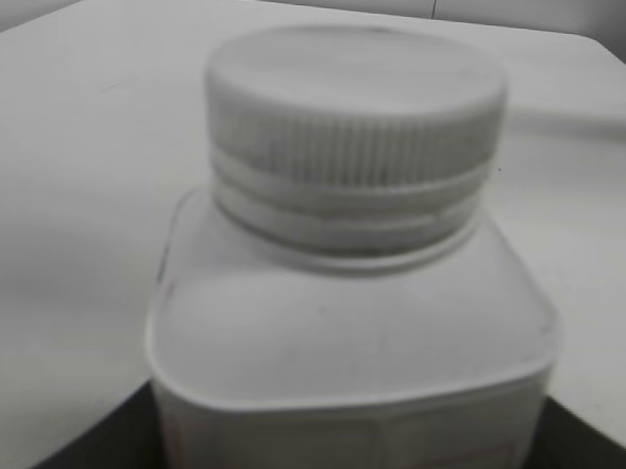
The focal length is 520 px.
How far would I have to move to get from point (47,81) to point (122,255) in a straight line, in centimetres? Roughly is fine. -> Approximately 23 cm
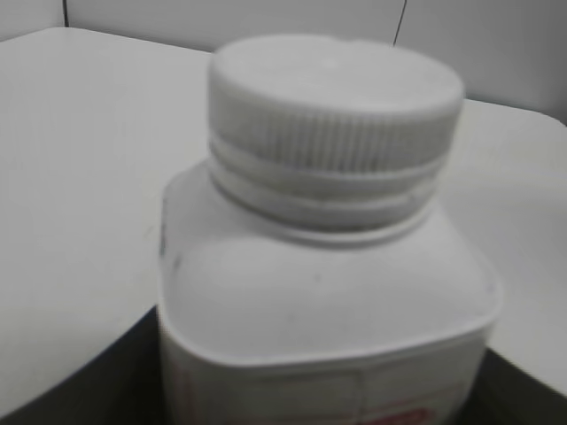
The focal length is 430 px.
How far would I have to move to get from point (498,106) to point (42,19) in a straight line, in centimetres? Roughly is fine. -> Approximately 50 cm
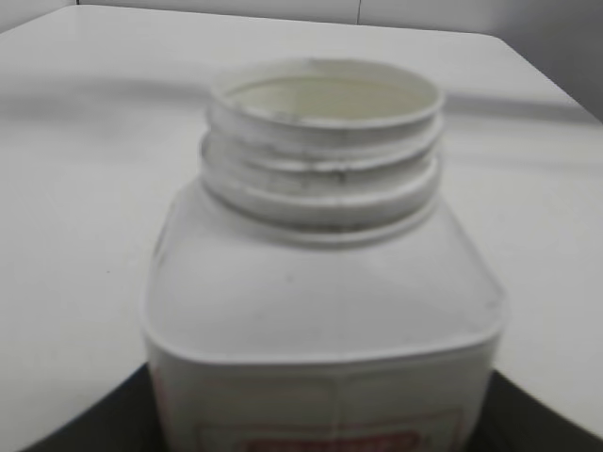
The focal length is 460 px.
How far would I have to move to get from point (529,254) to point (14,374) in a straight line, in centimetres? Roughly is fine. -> Approximately 23 cm
